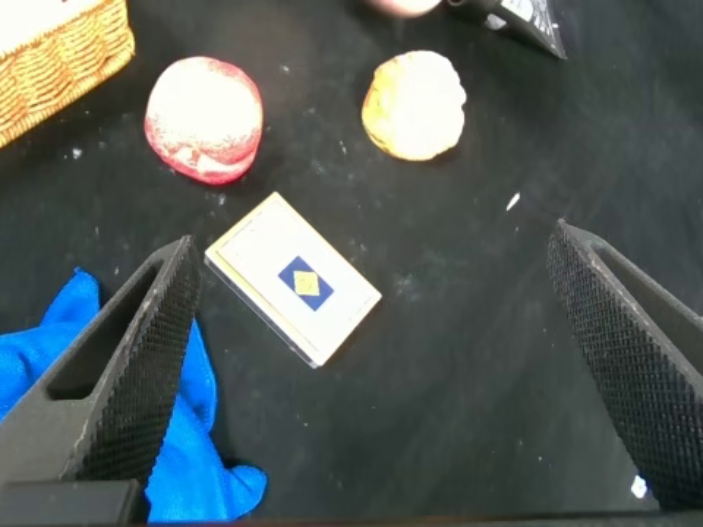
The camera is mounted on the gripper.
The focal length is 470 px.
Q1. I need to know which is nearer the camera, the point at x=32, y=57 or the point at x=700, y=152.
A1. the point at x=32, y=57

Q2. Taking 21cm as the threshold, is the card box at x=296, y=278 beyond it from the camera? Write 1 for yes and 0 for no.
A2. 1

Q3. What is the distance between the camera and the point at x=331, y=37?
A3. approximately 38.1cm

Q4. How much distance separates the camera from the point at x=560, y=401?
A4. approximately 34.7cm

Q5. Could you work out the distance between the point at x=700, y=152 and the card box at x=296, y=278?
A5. approximately 46.1cm

